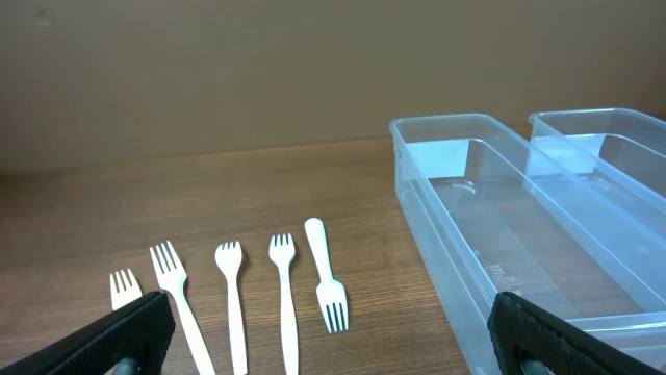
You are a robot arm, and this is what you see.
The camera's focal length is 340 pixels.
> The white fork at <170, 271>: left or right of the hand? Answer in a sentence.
The answer is left.
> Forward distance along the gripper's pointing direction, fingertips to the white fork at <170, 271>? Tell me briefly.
The white fork at <170, 271>: 211 mm.
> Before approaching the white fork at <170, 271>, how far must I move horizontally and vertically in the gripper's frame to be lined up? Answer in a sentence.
The gripper should go 173 mm to the left and 164 mm down.
